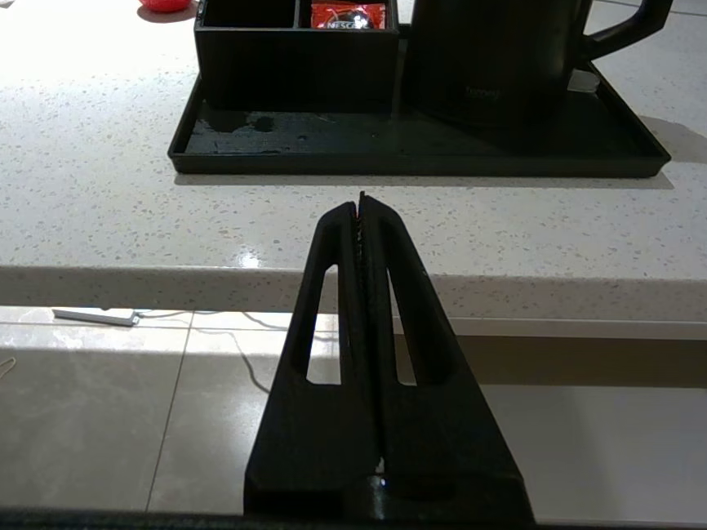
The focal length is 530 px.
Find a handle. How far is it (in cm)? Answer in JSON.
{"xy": [627, 33], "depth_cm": 39.3}
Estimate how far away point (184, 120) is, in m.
0.39
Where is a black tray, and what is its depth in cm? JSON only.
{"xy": [591, 143], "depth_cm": 39.8}
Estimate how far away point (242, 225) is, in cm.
33.5
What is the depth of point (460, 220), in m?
0.34
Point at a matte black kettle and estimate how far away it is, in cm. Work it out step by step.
Pixel: (500, 45)
Edges: (411, 34), (651, 34)
Size in pixels = 651 - 411 = 240 px
Physical size ≈ 17.6 cm
Depth = focal length * physical size / size in pixels = 530 * 17.6 / 240 = 38.9 cm
